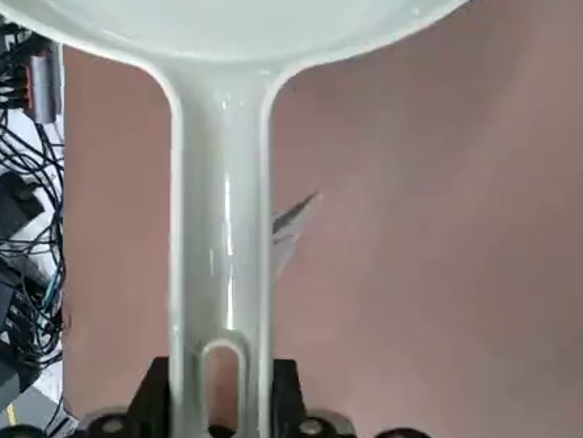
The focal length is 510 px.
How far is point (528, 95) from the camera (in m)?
0.408
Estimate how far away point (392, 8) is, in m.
0.188
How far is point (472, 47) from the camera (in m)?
0.411
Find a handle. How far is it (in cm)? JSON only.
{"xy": [220, 218], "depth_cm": 15.3}
